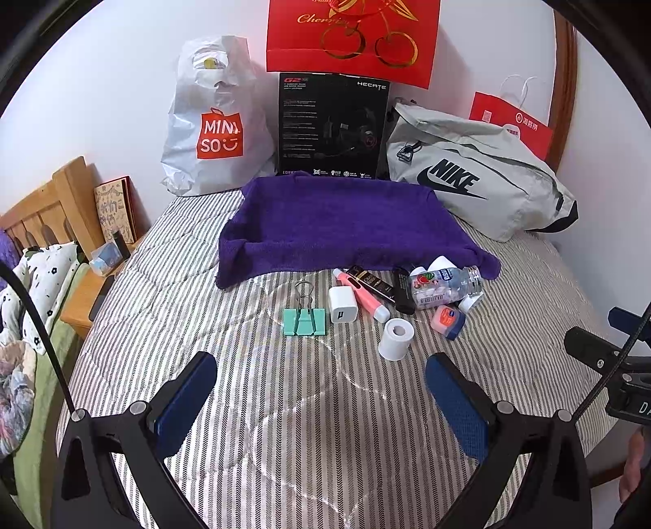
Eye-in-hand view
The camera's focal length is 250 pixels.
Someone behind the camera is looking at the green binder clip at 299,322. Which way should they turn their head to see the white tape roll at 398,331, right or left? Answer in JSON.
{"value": "right"}
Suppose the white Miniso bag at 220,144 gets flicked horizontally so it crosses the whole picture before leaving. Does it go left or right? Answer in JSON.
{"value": "right"}
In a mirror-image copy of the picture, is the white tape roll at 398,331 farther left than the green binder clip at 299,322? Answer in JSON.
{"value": "yes"}
